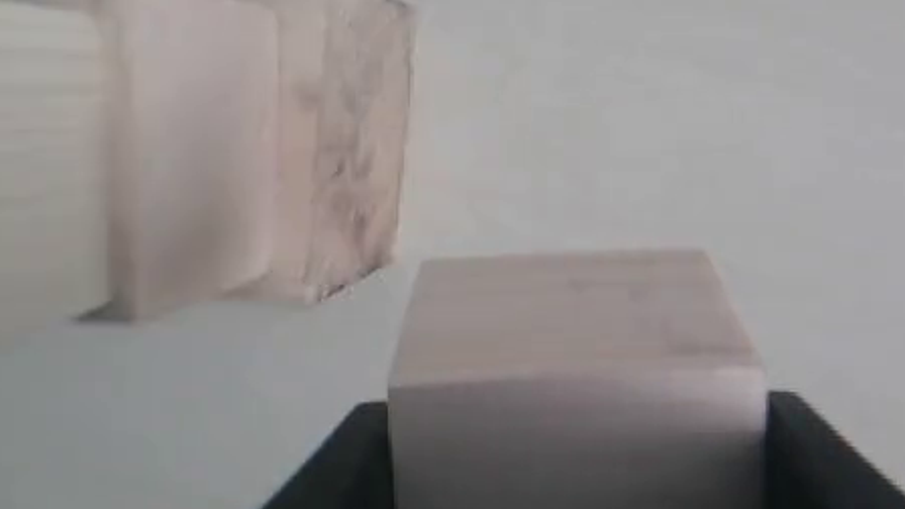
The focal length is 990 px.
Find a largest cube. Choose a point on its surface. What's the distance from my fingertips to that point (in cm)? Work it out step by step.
Where the fingertips would meet: at (573, 476), depth ≈ 12.0 cm
Largest cube: at (578, 392), depth ≈ 10.6 cm
Ahead = object depth − fingertip depth = 10.6 − 12.0 = -1.4 cm
Right of the fingertips ≈ 0.0 cm
Down from the fingertips ≈ -1.3 cm
Straight-line distance = √(ahead² + right² + down²) = √((-1.4)² + 0.0² + (-1.3)²) = 1.9 cm
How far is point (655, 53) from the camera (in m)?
0.29
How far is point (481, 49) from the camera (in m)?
0.30
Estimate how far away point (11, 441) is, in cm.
32.5
